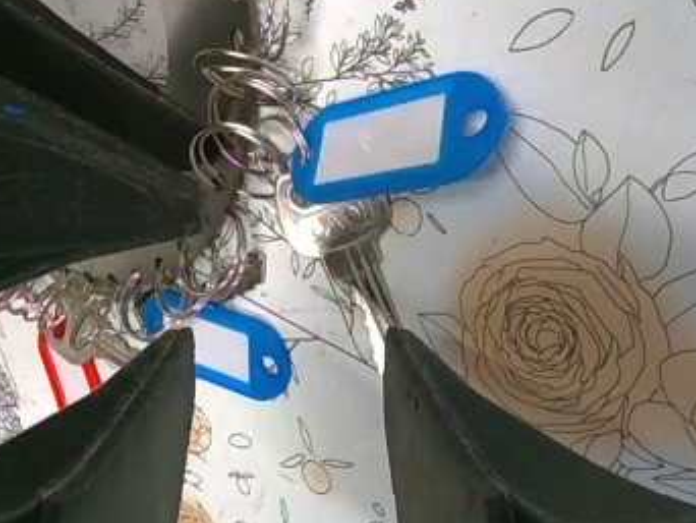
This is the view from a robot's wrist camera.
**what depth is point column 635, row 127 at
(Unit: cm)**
about 14 cm

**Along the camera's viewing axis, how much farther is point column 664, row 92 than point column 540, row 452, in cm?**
about 4 cm

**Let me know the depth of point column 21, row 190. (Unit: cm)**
about 15 cm

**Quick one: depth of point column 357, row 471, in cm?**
about 19 cm

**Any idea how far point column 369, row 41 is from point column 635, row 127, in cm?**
about 5 cm

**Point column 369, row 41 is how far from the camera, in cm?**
about 16 cm

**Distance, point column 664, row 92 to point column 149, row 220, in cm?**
about 10 cm

